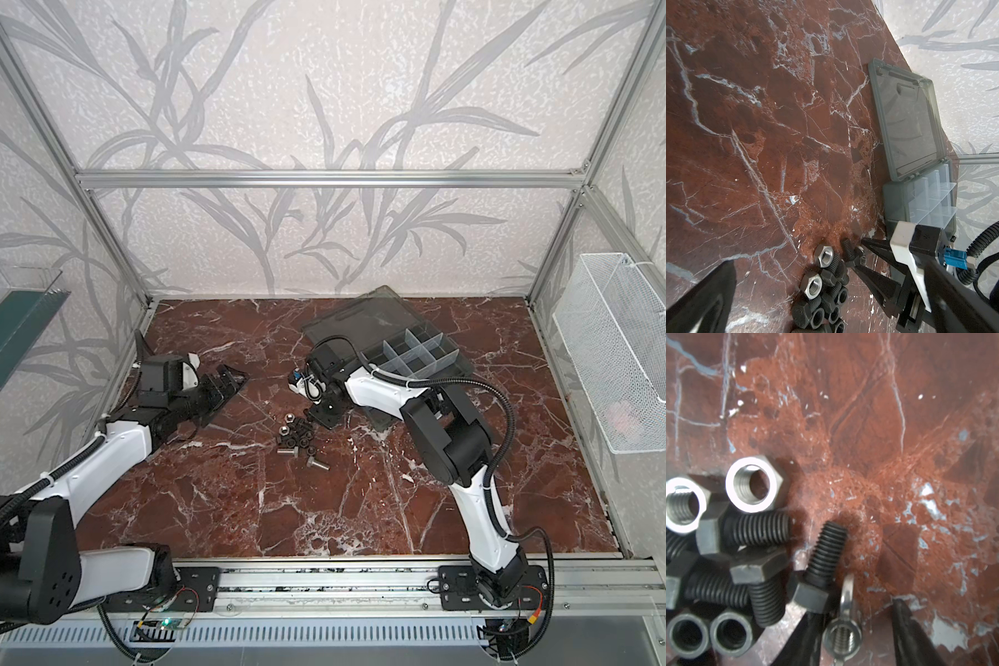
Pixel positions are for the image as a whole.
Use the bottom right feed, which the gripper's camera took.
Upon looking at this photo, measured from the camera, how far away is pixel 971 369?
82 mm

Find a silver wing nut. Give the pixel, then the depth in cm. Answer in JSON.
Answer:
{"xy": [843, 638], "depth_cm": 8.3}

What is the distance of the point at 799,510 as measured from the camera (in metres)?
0.098

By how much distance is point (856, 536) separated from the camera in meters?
0.095

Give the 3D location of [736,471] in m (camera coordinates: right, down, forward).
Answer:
(-0.041, -0.011, 0.089)

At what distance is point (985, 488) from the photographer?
3.30 inches

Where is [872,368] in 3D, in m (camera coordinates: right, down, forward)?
(0.020, -0.059, 0.090)

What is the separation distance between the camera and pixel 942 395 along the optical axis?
8.5 centimetres

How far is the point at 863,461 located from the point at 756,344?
0.244ft

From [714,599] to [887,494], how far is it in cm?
9.1

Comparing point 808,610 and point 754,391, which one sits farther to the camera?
point 754,391

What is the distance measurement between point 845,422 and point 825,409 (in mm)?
12

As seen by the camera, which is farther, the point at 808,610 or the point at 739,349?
the point at 739,349

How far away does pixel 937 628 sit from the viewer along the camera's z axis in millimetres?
90

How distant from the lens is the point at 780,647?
10.3 centimetres

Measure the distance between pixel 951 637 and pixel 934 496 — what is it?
0.069 meters

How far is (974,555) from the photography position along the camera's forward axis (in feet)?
0.282
